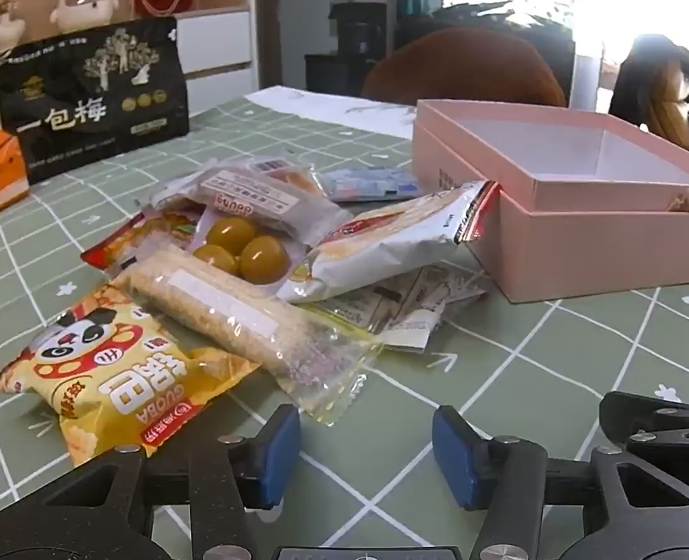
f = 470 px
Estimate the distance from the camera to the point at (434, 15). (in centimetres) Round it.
About 206 cm.

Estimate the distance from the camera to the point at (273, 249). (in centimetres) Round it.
About 24 cm.

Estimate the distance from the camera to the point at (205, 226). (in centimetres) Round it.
About 27 cm.

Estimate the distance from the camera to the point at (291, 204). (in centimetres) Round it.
About 28 cm.

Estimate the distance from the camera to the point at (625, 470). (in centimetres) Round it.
About 8 cm.

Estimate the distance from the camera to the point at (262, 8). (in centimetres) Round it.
About 288 cm.

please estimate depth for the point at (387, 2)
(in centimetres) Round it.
Estimated at 214 cm.

